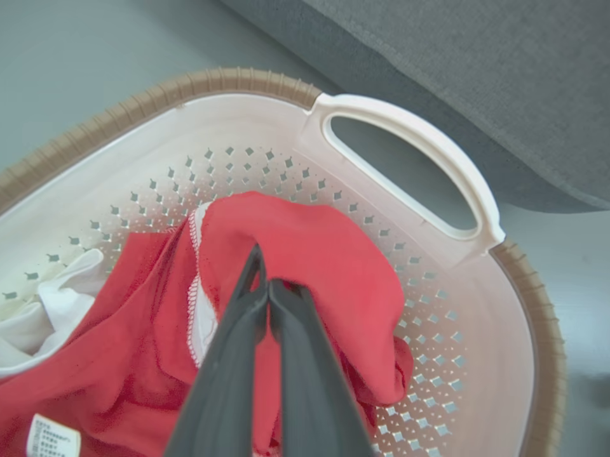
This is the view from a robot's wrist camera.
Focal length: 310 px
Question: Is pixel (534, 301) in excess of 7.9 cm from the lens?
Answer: Yes.

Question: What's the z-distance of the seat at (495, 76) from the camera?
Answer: 20.5 cm.

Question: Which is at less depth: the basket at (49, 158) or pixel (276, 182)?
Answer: The basket at (49, 158).

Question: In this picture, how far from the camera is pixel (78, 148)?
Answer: 12.2 cm.

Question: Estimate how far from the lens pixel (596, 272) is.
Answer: 38.3 cm.

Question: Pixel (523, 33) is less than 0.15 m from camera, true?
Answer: No.

